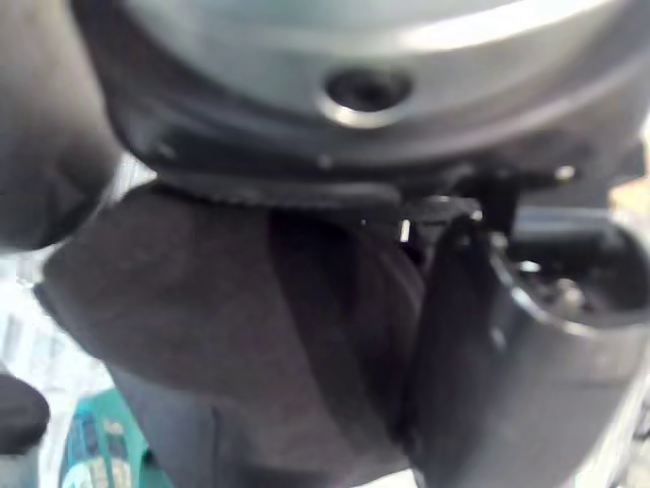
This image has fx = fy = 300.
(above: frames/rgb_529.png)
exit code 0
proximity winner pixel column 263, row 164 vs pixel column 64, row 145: Pixel column 263, row 164.
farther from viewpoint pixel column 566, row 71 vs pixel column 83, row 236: Pixel column 83, row 236.
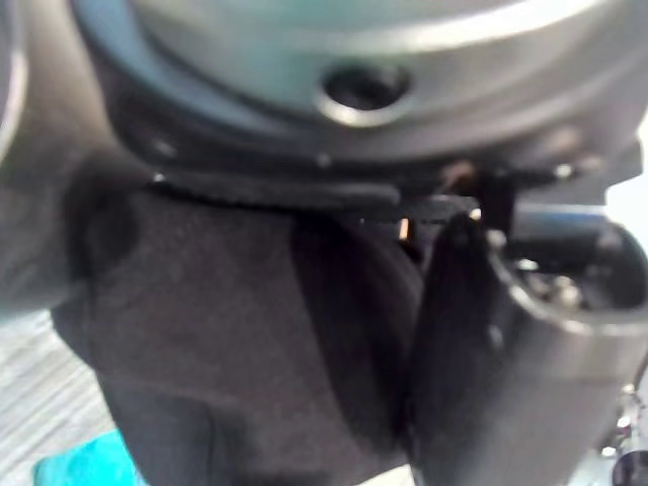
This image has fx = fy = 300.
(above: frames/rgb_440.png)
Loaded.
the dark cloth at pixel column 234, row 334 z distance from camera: 7 centimetres.
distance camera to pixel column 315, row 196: 7 centimetres.
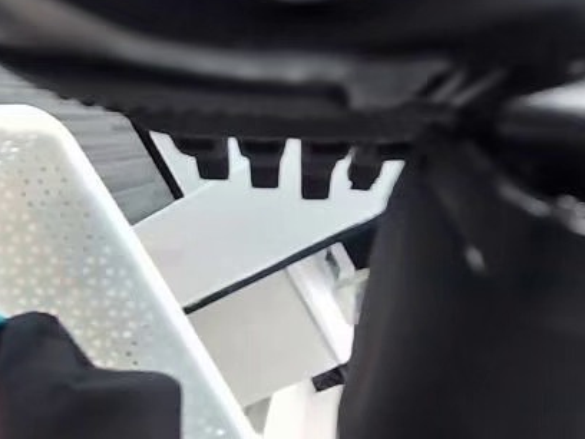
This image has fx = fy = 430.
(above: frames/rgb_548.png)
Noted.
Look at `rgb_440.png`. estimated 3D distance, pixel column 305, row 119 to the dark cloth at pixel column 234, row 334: 5 centimetres.
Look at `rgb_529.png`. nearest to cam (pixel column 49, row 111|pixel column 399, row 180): Pixel column 399, row 180.
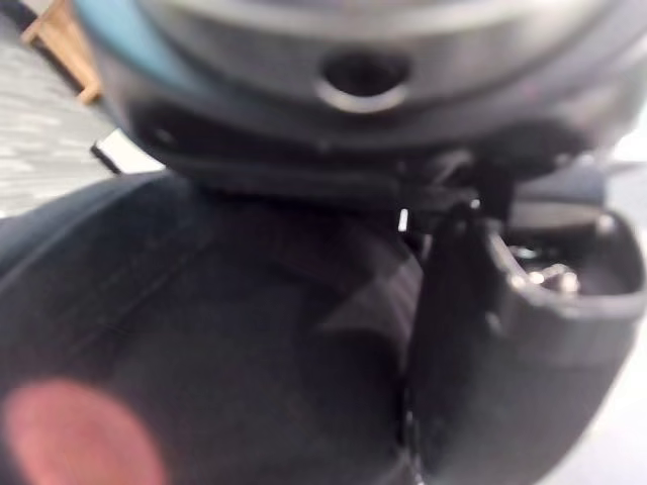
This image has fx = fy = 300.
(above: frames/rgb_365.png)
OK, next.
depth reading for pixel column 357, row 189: 7 centimetres.
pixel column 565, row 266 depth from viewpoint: 5 centimetres.
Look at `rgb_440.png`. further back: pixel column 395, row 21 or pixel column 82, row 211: Pixel column 82, row 211.
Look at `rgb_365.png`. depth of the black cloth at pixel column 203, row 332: 8 centimetres.
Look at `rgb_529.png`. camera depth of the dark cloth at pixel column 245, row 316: 7 centimetres.
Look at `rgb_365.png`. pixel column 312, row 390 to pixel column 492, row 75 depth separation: 3 centimetres.
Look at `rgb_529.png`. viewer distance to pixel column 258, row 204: 7 centimetres.
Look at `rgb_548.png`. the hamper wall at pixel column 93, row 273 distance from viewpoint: 32 centimetres.
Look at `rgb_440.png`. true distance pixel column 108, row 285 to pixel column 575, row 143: 10 centimetres.
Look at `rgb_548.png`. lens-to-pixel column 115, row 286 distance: 32 centimetres.
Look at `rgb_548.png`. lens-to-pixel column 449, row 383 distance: 7 centimetres.
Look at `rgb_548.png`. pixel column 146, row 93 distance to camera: 6 centimetres.
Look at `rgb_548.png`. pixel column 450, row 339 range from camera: 7 centimetres.
